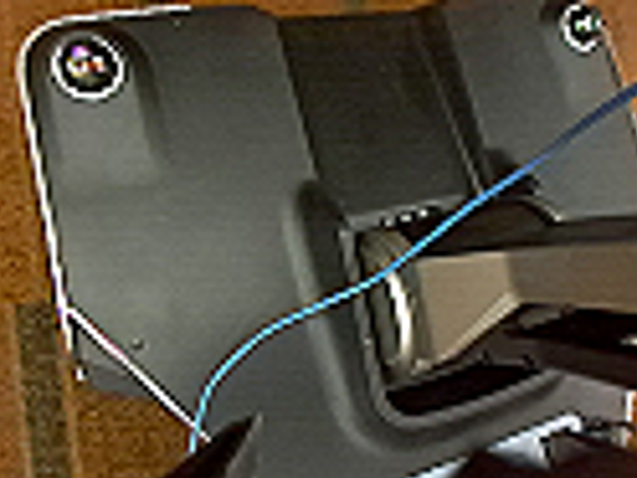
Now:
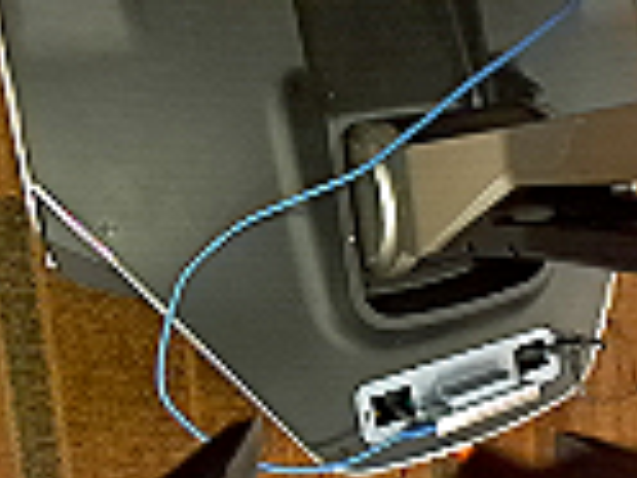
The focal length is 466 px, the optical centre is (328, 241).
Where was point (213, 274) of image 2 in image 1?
[238, 382]
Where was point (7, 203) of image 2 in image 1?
[37, 305]
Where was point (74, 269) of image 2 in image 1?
[104, 383]
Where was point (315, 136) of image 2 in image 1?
[329, 243]
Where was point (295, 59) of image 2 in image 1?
[306, 171]
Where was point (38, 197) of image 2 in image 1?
[74, 321]
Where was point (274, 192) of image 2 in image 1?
[295, 300]
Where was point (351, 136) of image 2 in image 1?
[362, 243]
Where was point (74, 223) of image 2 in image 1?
[105, 342]
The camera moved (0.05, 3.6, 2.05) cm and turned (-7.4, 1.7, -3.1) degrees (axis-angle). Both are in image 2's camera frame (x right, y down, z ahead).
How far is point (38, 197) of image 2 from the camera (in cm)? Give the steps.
Match in image 1: (74, 321)
Lens distortion: small
With the camera's turn undone = (74, 321) rotated by (7.4, -1.7, 3.1) degrees = (57, 247)
Shift in y = 247 - 197 = 50 px
Pixels from centre = 247 - 241 = 6 px
Depth = (focal length · move down - pixels from centre · move ahead) / shift = (466 · 3.6 - 6 · 2.05) / 50 = (1677.6 - 12.3) / 50 = 1665.3 / 50 = 33.3 cm
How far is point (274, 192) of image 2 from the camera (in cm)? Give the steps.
Match in image 1: (295, 300)
Lens distortion: small
With the camera's turn undone = (295, 300) rotated by (7.4, -1.7, 3.1) degrees = (280, 237)
Shift in y = 237 - 192 = 45 px
Pixels from centre = 237 - 241 = -4 px
Depth = (focal length · move down - pixels from centre · move ahead) / shift = (466 · 3.6 - (-4) · 2.05) / 45 = (1677.6 - (-8.2)) / 45 = 1685.8 / 45 = 37.5 cm
